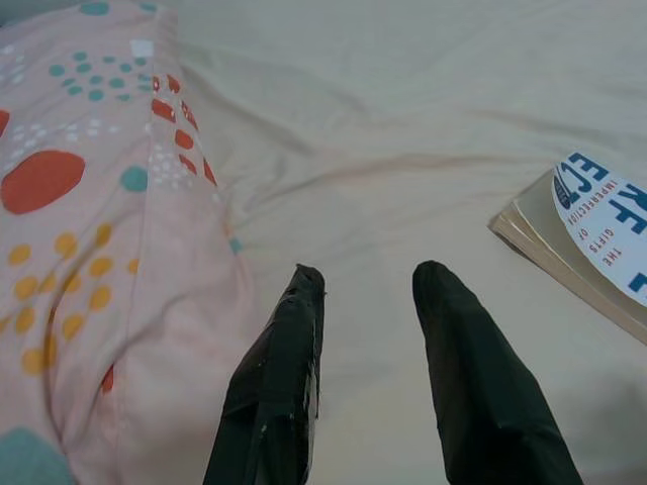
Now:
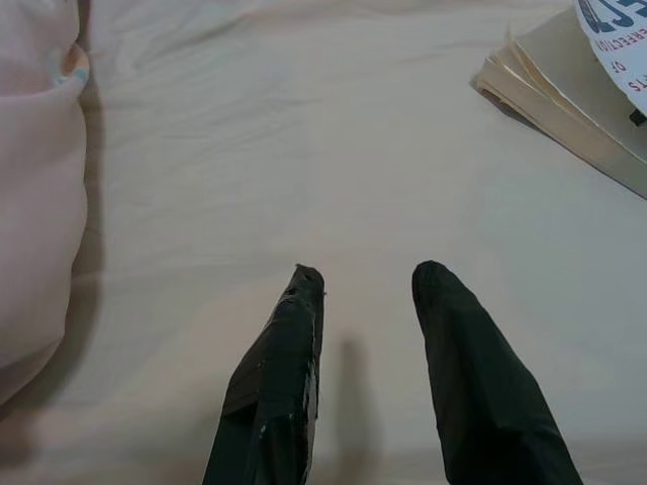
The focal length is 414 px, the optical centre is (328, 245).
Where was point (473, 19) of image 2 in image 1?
[483, 170]
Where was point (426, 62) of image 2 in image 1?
[454, 208]
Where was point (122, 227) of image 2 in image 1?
hidden
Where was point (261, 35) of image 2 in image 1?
[334, 184]
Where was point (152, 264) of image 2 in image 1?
hidden
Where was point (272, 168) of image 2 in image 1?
[366, 298]
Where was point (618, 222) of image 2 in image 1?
[585, 332]
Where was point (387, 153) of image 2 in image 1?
hidden
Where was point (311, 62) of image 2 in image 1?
[375, 208]
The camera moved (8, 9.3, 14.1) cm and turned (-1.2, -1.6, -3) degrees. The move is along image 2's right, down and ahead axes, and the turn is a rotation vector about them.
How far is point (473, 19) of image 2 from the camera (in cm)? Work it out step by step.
Same point in image 1: (483, 170)
Lens distortion: small
Without the rotation = (483, 170) rotated by (1.2, 1.6, 3) degrees = (501, 169)
Shift in y = 169 - 19 = 150 px
Pixels from centre = 169 - 245 = -76 px
Depth = (focal length * move down - pixels from centre * move ahead) / shift = (414 * 9.3 - (-76) * 14.1) / 150 = (3850.2 - (-1071.6)) / 150 = 4921.8 / 150 = 32.8 cm
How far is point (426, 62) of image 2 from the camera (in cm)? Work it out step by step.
Same point in image 1: (454, 208)
Lens distortion: small
Without the rotation = (454, 208) rotated by (1.2, 1.6, 3) degrees = (469, 206)
Shift in y = 206 - 62 = 144 px
Pixels from centre = 206 - 245 = -39 px
Depth = (focal length * move down - pixels from centre * move ahead) / shift = (414 * 9.3 - (-39) * 14.1) / 144 = (3850.2 - (-549.9)) / 144 = 4400.1 / 144 = 30.6 cm
